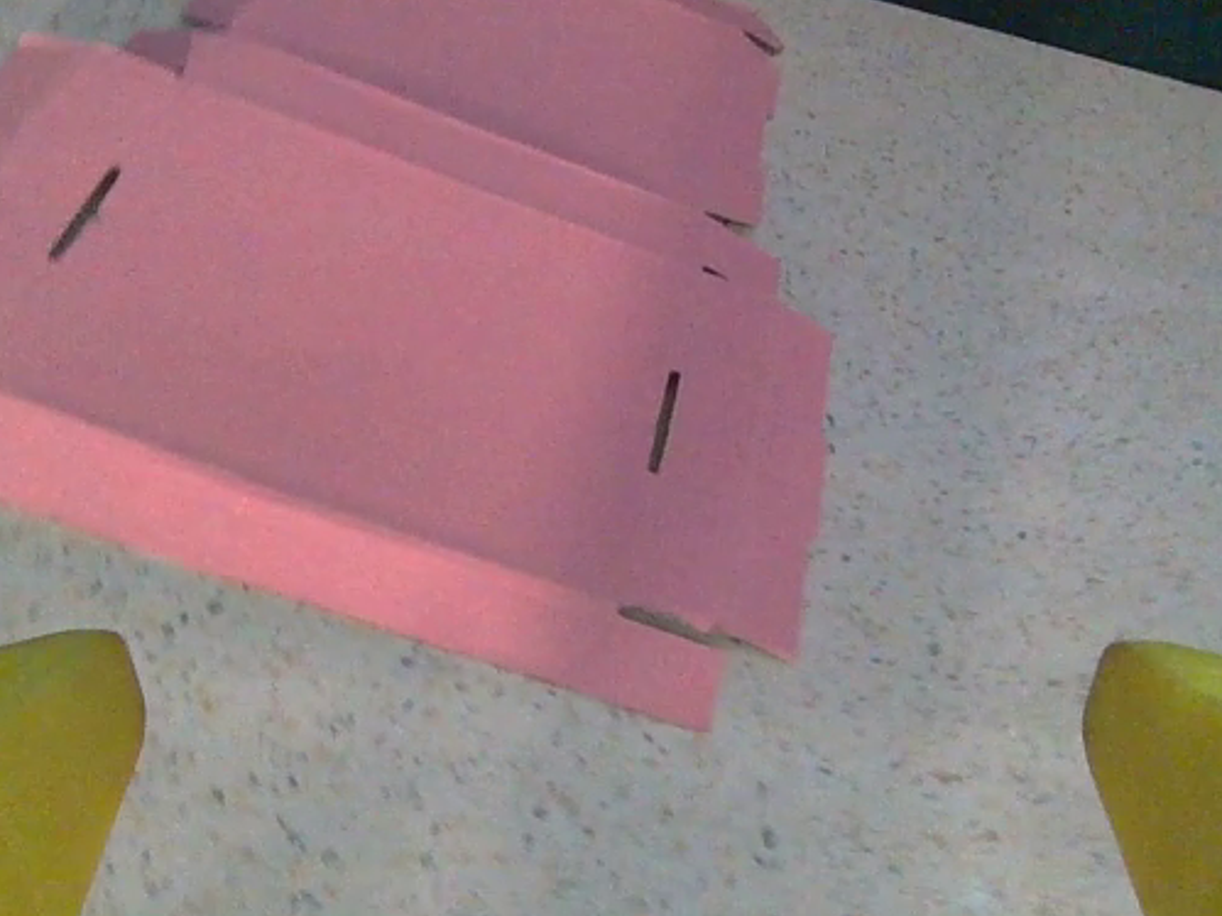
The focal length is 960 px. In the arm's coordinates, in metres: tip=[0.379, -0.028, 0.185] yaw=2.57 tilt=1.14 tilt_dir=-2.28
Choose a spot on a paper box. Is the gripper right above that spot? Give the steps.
Paper box: pixel (375, 366)
Going straight down, the gripper lands at: (403, 901)
Offset right in the image ~ -0.028 m
Offset up in the image ~ 0.146 m
Image right, in the arm's axes = (cos(yaw), sin(yaw)) = (cos(2.57), sin(2.57)) = (-0.841, 0.541)
Image up, in the arm's axes = (-sin(yaw), cos(yaw)) = (-0.541, -0.841)
Move = offset right * image right + offset up * image up = -0.028 * (-0.841, 0.541) + 0.146 * (-0.541, -0.841) = (-0.055, -0.138) m
New position = tip + move = (0.379, -0.028) + (-0.055, -0.138) = (0.324, -0.166) m
Distance to move = sqrt((-0.055)**2 + (-0.138)**2) = 0.149 m
Lined up (within 0.02 m)? 0.149 >= 0.02, so no
